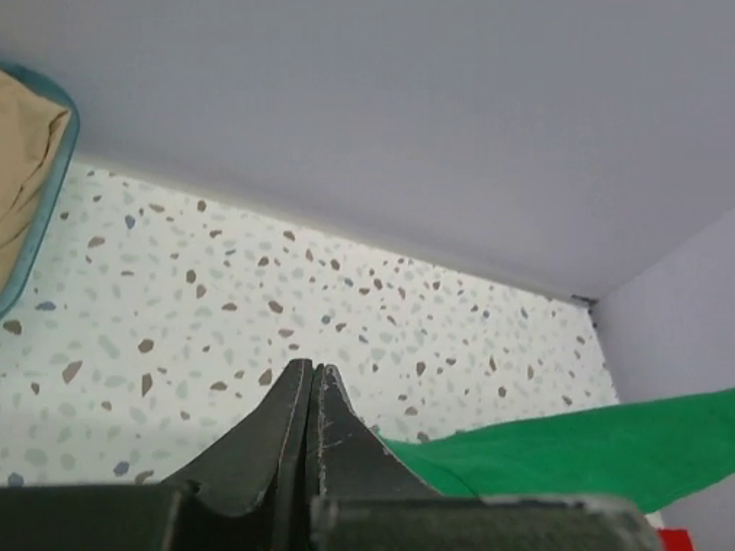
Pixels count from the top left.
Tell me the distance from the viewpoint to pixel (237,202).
The depth is 79.1 centimeters.
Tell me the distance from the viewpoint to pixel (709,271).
The depth is 93.5 centimeters.
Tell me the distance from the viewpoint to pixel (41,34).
The depth is 59.5 centimeters.
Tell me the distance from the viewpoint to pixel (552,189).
The depth is 84.6 centimeters.
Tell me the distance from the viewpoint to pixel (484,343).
The depth is 87.3 centimeters.
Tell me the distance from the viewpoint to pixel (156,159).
The depth is 73.2 centimeters.
